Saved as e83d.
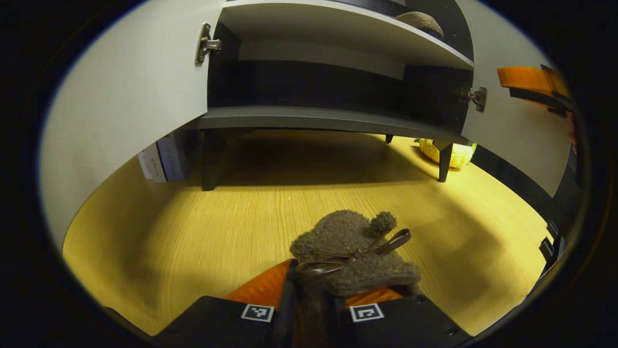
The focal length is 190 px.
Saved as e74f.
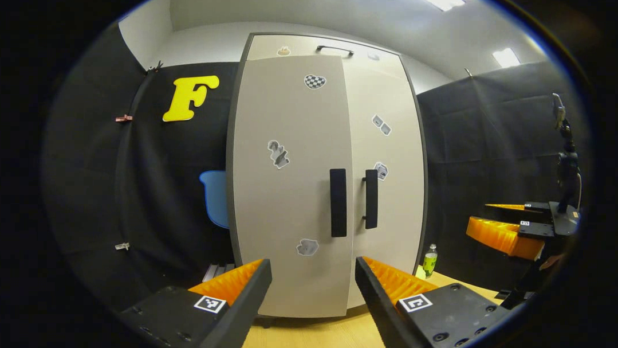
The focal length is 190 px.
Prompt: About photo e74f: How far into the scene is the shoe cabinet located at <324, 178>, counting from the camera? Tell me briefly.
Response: Roughly 0.348 m.

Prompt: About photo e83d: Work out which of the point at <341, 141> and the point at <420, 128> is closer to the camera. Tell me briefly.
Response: The point at <420, 128>, I think.

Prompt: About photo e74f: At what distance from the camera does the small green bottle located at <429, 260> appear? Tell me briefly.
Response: 0.644 m or so.

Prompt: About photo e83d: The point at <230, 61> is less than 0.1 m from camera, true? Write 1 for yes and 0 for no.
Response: 0

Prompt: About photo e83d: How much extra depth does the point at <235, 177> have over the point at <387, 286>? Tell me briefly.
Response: Roughly 0.208 m farther from the camera.

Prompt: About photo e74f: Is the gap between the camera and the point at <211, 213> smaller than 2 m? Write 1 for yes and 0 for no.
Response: 1

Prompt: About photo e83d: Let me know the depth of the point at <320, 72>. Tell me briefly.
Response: That's 0.403 m.

